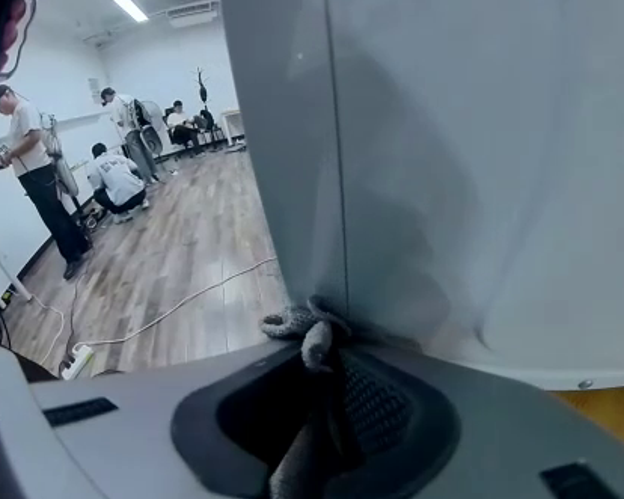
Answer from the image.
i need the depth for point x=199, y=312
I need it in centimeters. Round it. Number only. 117
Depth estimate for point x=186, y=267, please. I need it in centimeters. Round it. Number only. 149
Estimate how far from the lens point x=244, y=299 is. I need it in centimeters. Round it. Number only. 123
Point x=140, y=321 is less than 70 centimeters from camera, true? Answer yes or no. no
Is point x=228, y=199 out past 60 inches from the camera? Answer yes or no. yes
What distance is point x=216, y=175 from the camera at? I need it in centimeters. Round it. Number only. 294
